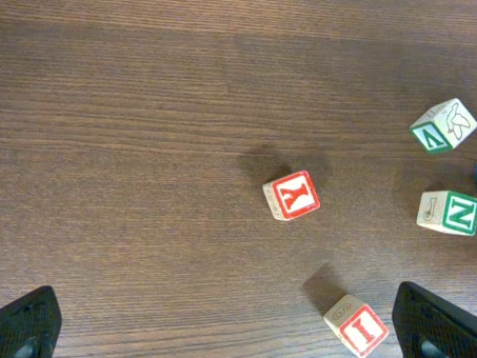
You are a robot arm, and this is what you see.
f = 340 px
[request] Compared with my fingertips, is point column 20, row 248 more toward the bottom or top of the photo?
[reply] Point column 20, row 248 is closer to the top edge than the fingertips.
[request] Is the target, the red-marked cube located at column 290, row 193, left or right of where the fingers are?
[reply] I'd say right.
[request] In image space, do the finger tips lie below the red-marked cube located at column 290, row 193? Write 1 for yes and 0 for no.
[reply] 1.
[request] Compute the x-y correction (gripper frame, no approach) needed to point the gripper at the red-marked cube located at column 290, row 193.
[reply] It's 4.4 cm right and 4.5 cm down.
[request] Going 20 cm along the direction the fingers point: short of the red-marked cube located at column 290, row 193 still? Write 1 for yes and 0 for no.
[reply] 0
